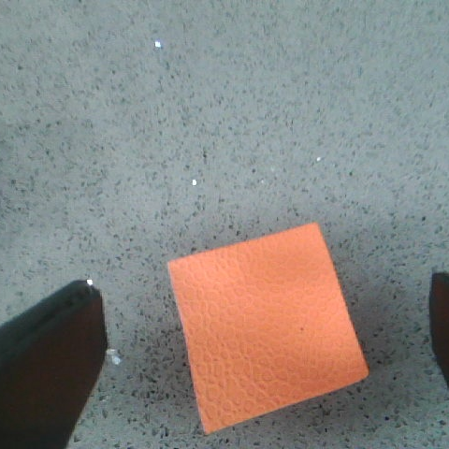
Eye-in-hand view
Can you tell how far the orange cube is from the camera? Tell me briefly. It's about 15.8 centimetres away.
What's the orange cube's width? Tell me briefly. It measures about 5.7 centimetres.
